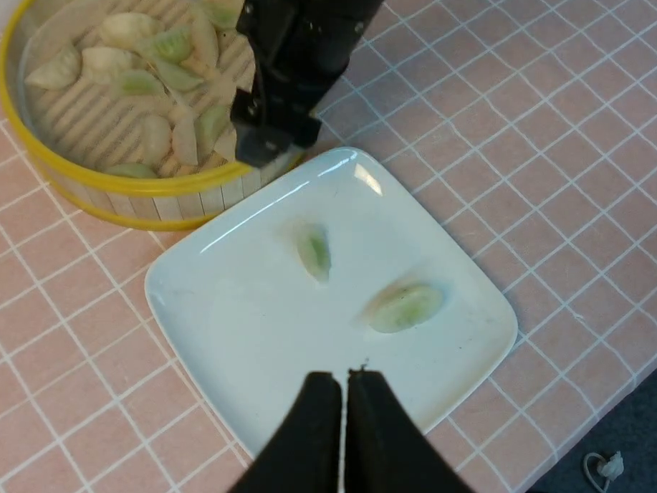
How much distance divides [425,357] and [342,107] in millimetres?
255

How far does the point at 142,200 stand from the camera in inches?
19.66

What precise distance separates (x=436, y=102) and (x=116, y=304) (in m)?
0.351

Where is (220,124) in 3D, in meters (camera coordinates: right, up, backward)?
(-0.092, 0.104, -0.554)

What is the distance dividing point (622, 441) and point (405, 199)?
953 mm

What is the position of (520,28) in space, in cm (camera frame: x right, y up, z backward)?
(20.1, 22.9, -68.4)

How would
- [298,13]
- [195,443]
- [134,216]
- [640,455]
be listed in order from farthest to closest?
[640,455], [134,216], [195,443], [298,13]

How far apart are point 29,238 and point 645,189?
0.547m

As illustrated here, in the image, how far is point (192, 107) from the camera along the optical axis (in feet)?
1.857

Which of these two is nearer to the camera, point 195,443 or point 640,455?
point 195,443

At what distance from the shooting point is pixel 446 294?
0.534 meters

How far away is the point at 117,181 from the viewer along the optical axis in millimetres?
485

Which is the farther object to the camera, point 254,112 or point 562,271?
point 562,271

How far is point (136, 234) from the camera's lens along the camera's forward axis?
1.772 feet

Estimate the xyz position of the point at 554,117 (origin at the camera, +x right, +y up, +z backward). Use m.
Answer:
(0.221, 0.125, -0.634)

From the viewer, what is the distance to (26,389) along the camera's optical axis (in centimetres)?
48.1

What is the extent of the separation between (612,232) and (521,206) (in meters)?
0.084

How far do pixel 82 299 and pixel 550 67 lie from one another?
19.64 inches

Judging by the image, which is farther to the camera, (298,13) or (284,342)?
(284,342)

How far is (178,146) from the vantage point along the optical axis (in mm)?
537

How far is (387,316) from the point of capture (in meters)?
0.513

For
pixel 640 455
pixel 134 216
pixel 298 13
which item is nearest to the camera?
pixel 298 13

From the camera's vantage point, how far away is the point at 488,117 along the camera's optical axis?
629 mm
